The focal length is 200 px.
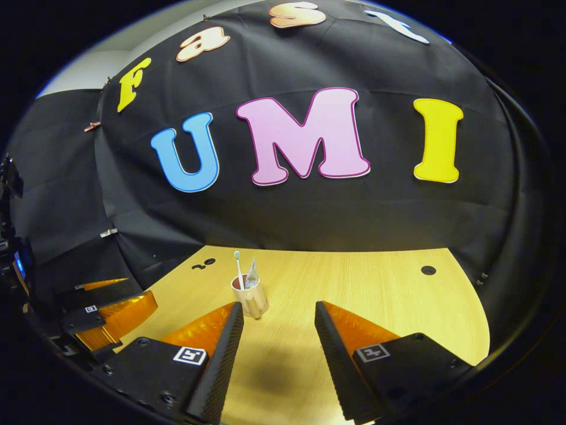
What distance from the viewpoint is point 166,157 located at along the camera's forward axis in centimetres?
63.0

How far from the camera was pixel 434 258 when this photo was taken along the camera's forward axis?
49.0 centimetres

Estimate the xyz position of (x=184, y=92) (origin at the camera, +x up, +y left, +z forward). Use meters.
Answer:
(0.474, 0.328, 0.473)

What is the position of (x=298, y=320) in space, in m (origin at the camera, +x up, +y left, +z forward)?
(-0.295, -0.041, 0.401)

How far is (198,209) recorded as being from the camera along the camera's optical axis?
2.437ft

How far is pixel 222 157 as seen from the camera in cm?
58.2

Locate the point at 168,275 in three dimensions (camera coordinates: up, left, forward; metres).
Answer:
(-0.302, 0.485, 0.677)

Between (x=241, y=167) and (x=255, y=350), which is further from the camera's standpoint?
(x=241, y=167)

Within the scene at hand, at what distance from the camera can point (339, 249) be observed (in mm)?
672

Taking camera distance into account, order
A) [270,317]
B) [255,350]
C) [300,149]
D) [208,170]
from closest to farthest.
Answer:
[255,350], [270,317], [300,149], [208,170]

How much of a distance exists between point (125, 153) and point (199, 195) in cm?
51.5

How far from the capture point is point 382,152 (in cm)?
46.0

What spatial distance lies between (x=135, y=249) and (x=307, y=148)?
1.047 meters

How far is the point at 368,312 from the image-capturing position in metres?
0.374

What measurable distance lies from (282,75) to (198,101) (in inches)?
11.23

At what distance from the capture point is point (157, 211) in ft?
2.696

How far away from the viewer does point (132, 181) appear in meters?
0.753

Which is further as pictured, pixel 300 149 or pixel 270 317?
pixel 300 149

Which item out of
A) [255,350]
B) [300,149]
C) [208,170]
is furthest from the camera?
[208,170]

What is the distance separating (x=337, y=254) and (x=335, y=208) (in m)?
0.199

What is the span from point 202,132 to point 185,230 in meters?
0.559

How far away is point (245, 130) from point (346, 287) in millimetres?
585
